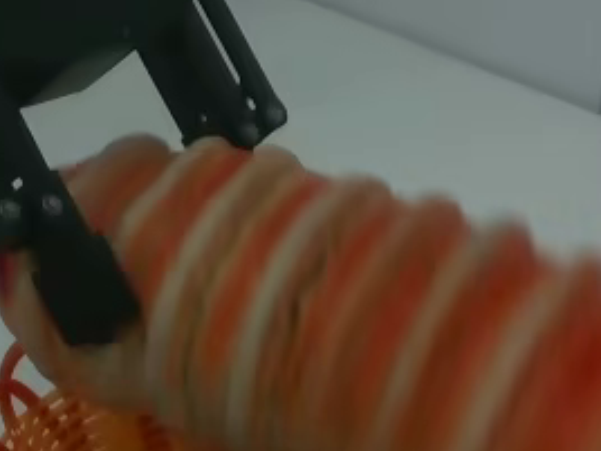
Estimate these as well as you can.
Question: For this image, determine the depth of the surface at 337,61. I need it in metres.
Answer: The depth is 0.756 m.

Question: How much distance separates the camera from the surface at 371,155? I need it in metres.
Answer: Close to 0.613 m.

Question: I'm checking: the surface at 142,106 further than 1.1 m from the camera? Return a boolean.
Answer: false

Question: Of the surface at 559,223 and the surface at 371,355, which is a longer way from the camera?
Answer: The surface at 559,223 is the farther one.

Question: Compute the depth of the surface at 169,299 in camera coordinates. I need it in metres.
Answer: Roughly 0.265 m from the viewpoint.

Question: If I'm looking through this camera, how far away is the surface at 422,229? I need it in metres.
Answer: Approximately 0.263 m.

